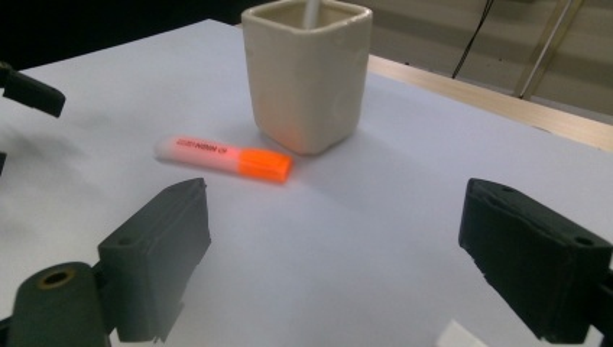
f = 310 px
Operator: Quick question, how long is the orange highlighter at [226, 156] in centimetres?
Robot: Roughly 11.6 centimeters
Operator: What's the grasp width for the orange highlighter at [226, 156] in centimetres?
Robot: Roughly 2.2 centimeters
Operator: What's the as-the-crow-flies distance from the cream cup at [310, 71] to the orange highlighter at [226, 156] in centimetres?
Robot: Roughly 9.7 centimeters
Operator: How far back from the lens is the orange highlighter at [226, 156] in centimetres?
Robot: Roughly 25.7 centimeters
